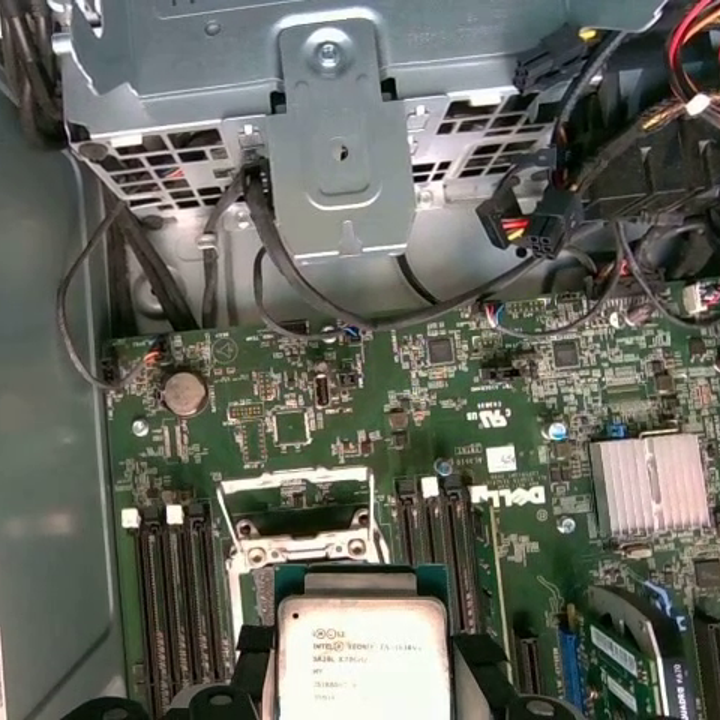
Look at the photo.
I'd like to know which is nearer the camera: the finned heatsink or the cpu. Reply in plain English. Pretty sure it's the cpu.
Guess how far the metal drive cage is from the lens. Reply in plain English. Somewhere near 20.6 centimeters.
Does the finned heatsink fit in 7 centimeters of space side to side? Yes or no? Yes.
